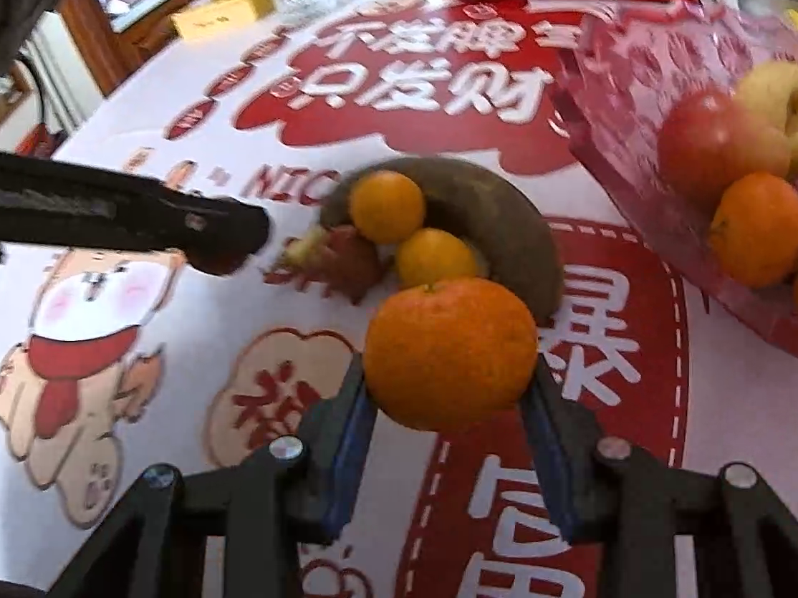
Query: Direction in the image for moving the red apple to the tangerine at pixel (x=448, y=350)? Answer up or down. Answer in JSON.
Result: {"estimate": "down"}
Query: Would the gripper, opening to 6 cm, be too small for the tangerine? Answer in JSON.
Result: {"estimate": false}
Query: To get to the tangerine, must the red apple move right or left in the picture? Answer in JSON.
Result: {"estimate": "left"}
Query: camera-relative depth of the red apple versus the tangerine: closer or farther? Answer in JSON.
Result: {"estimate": "farther"}
